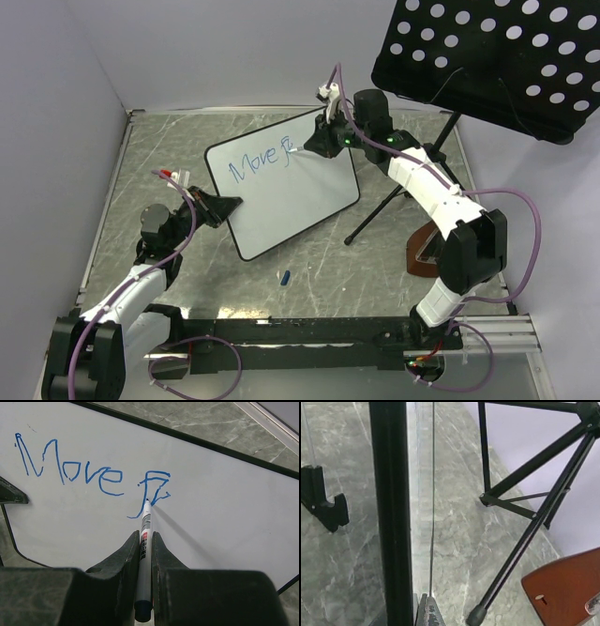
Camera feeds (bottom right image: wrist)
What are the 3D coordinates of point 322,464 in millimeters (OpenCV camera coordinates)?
(-148, -57, 449)

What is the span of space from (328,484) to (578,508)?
56.4 cm

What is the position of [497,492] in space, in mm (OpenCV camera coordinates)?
(79, -35, 675)

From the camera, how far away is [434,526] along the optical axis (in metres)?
0.54

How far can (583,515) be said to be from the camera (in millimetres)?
826

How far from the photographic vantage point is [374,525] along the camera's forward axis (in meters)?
0.45

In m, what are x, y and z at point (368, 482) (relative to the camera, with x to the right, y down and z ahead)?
(-0.102, -0.039, 0.490)

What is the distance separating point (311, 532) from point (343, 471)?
0.11 m

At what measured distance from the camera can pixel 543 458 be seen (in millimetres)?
594

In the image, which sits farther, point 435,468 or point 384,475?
point 435,468

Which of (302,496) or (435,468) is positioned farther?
(435,468)

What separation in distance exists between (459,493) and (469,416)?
0.30 m

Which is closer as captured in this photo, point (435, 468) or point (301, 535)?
point (301, 535)

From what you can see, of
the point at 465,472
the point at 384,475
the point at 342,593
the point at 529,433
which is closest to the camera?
the point at 384,475

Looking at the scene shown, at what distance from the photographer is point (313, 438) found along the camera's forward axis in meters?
0.46

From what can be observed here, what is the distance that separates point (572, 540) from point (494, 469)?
227 mm

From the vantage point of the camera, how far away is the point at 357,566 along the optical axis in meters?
0.39

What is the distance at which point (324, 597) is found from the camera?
34.3 centimetres

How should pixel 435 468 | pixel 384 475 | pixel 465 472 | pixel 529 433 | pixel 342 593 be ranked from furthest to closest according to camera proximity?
pixel 529 433 > pixel 465 472 > pixel 435 468 > pixel 342 593 > pixel 384 475

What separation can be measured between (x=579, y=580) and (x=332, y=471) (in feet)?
1.22

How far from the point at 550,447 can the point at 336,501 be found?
1.102ft

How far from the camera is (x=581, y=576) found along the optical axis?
22.13 inches

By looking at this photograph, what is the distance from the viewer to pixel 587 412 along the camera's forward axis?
0.52 metres
